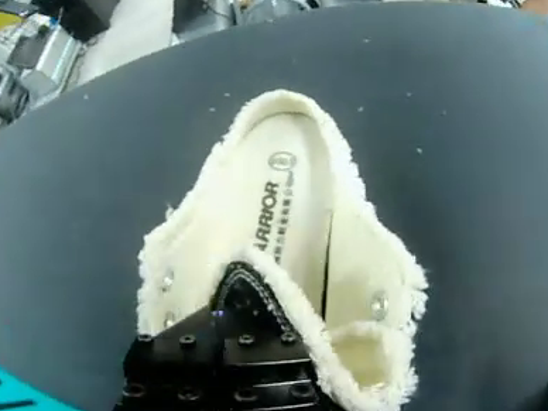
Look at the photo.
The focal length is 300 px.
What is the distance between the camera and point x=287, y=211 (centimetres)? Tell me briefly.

Maybe 16.9 cm.

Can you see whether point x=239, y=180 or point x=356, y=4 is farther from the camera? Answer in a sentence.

The farther one is point x=356, y=4.

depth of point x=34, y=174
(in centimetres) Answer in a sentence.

Point x=34, y=174 sits about 27.1 cm away.

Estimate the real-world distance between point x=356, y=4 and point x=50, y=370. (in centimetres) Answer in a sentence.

I'd say 47.5 cm.

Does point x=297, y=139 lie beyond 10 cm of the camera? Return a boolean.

true

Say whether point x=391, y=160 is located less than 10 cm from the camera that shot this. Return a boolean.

false

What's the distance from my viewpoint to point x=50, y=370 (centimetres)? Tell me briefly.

Estimated at 19.3 cm.

